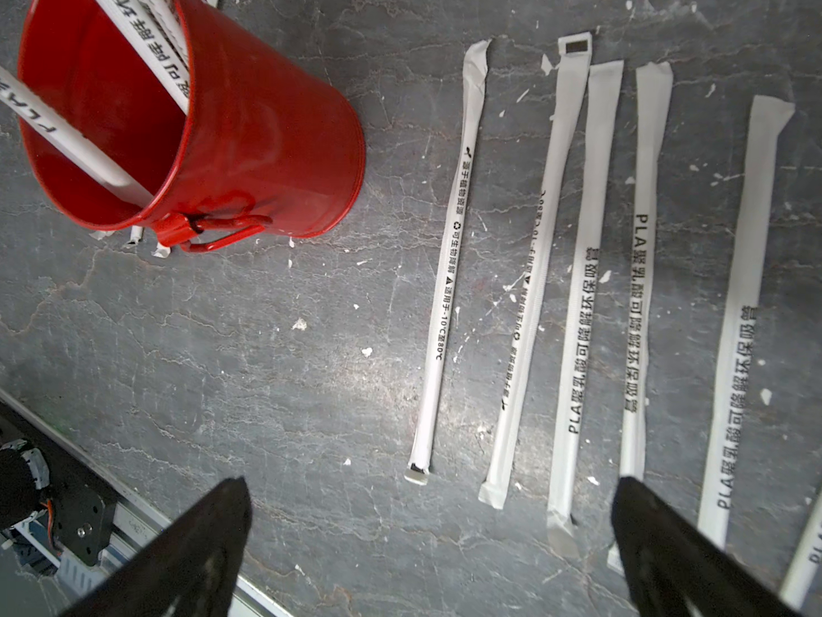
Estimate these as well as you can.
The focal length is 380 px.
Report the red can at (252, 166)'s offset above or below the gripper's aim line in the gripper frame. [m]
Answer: The gripper should go 0.058 meters up.
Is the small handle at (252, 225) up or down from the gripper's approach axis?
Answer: It's up in the gripper's frame.
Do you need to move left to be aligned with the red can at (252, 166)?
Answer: yes
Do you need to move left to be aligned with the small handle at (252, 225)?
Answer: yes
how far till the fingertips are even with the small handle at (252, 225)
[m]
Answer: Roughly 0.104 meters ahead of the tips.
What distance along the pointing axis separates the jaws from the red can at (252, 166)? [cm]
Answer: The red can at (252, 166) is 9.2 centimeters ahead.
